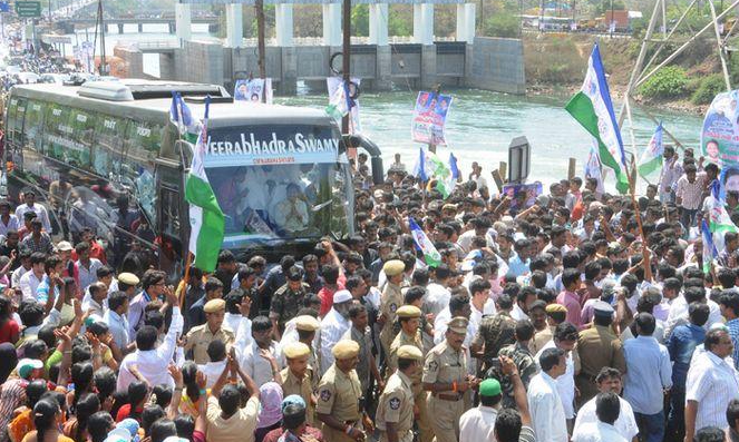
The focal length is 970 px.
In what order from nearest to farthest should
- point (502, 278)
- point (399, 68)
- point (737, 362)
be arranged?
point (737, 362), point (502, 278), point (399, 68)

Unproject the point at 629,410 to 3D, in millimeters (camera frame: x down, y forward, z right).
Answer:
(1114, 5709, 1527)

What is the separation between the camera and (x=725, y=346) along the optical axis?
244 inches

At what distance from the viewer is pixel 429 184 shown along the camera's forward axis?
53.5 feet

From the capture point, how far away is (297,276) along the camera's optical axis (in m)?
8.12

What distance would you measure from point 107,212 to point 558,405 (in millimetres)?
8184

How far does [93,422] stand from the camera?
17.5ft

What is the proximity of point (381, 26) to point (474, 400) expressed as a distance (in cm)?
7084

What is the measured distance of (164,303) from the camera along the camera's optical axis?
26.0ft

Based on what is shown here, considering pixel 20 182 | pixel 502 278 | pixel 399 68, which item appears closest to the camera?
pixel 502 278

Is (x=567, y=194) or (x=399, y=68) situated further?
(x=399, y=68)

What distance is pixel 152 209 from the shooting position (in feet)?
36.4

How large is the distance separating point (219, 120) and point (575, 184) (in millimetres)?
5700

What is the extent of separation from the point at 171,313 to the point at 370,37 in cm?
7117

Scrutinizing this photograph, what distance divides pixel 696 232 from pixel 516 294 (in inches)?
227

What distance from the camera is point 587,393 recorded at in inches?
272

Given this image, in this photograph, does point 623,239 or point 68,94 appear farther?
point 68,94

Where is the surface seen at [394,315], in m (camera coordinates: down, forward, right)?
(0.77, 7.89, 0.20)

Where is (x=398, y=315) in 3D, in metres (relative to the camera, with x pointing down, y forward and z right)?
(0.67, 6.89, 0.21)

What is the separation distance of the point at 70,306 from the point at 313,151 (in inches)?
135

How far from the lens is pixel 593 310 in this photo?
7263mm

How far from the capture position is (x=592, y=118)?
8799mm

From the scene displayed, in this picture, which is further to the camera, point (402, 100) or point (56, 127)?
point (402, 100)
